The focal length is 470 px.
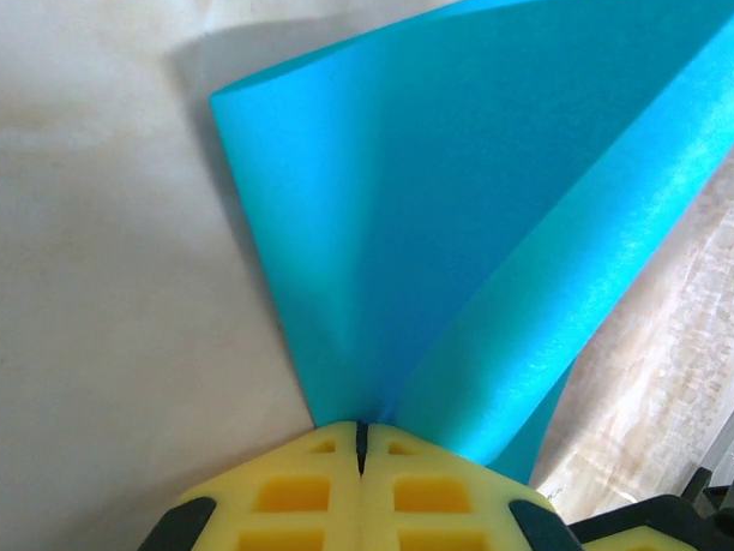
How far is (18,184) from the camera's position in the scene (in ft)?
0.157

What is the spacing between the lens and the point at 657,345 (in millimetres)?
229

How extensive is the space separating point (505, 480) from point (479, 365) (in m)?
0.018

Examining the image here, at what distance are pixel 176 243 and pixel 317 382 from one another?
3.6 centimetres

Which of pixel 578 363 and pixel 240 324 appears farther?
pixel 578 363

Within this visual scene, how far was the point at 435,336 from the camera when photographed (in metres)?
0.079

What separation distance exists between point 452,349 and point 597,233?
1.11 inches

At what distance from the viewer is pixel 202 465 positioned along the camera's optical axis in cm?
7.3

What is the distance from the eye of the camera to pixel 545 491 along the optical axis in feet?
0.595

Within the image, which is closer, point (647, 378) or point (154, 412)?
point (154, 412)

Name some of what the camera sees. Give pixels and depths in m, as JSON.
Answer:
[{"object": "sheet", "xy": [462, 214], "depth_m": 0.072}]

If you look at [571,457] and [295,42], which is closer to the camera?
[295,42]

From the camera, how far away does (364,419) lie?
3.51 inches

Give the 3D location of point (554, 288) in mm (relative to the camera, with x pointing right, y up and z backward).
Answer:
(28, -2, -71)

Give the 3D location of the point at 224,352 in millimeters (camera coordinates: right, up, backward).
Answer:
(-21, -11, -70)

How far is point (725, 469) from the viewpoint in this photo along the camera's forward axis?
1.776ft

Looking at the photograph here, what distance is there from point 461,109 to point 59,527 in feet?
0.258

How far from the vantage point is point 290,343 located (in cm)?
7.8
